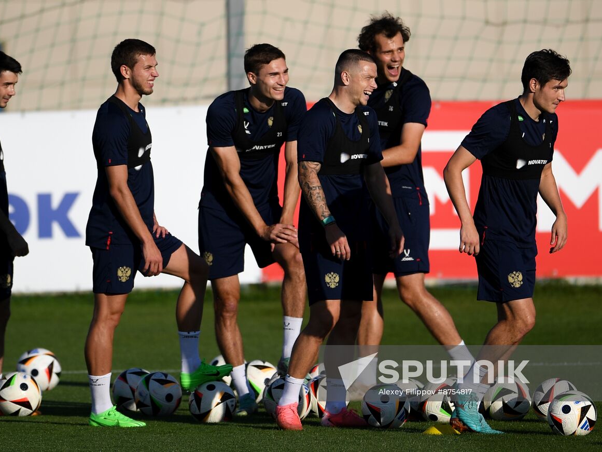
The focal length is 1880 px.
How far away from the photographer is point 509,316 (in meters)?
11.3

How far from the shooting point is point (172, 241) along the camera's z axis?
41.7 feet

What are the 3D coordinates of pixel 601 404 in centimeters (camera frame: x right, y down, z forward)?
(195, 116, 1220)

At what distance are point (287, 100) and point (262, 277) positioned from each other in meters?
10.3

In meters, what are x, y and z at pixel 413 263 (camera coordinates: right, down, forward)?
(0.76, 0.25, 12.70)

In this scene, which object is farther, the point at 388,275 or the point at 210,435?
the point at 388,275

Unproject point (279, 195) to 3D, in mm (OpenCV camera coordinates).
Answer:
(-272, -391, 24030)

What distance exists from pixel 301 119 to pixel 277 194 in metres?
0.60

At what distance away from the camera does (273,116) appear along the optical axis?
13.1 meters

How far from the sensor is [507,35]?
28.8 metres

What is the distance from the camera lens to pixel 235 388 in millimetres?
13037

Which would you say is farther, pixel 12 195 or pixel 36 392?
pixel 12 195

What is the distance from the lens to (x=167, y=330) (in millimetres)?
20306

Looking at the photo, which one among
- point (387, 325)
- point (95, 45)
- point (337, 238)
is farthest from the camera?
point (95, 45)

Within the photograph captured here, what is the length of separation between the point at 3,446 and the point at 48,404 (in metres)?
3.31

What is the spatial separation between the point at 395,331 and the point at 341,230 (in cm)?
849

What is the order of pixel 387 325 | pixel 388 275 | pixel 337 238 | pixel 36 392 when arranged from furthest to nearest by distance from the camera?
pixel 388 275, pixel 387 325, pixel 36 392, pixel 337 238

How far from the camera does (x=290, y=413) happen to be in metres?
10.9

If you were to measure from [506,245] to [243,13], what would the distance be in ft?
40.9

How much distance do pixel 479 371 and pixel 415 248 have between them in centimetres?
174

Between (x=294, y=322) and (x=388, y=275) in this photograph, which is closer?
(x=294, y=322)

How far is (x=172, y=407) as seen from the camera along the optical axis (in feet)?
40.5

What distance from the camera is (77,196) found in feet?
75.2
